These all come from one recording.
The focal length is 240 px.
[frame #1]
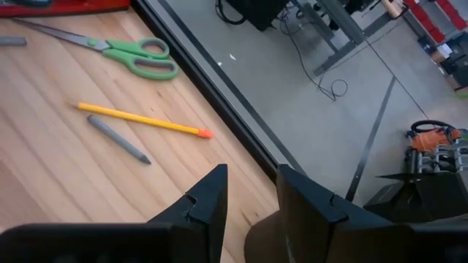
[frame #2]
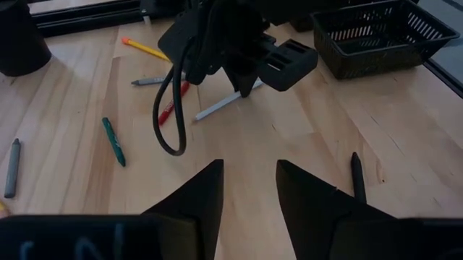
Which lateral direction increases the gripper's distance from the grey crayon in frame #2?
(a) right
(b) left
(a) right
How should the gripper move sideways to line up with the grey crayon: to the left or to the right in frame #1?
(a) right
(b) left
(b) left
